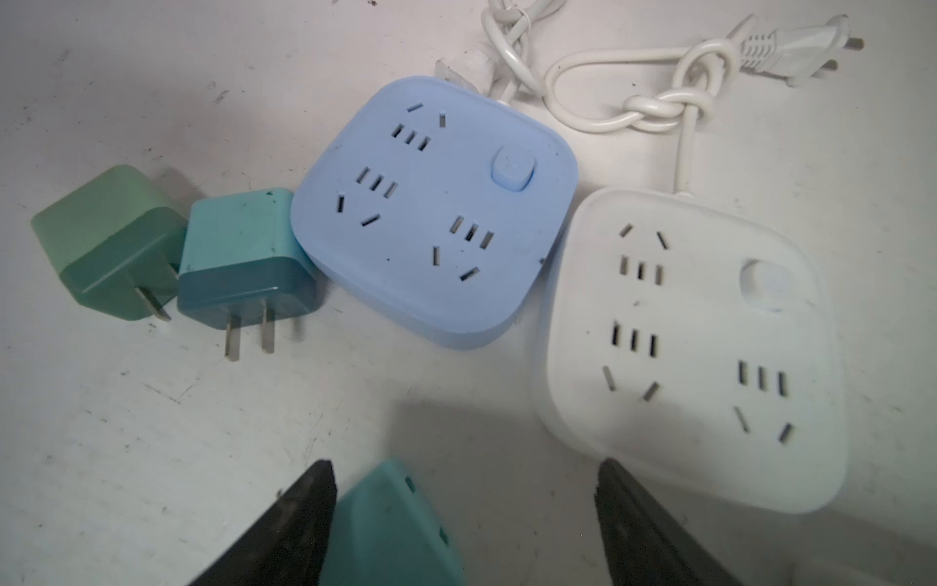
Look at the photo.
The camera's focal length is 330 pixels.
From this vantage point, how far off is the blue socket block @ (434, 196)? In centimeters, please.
12.7 centimeters
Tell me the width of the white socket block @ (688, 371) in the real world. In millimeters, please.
100 millimeters
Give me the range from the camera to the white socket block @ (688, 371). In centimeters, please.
10.7 centimeters
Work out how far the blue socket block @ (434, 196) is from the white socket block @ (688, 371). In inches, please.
4.1 inches
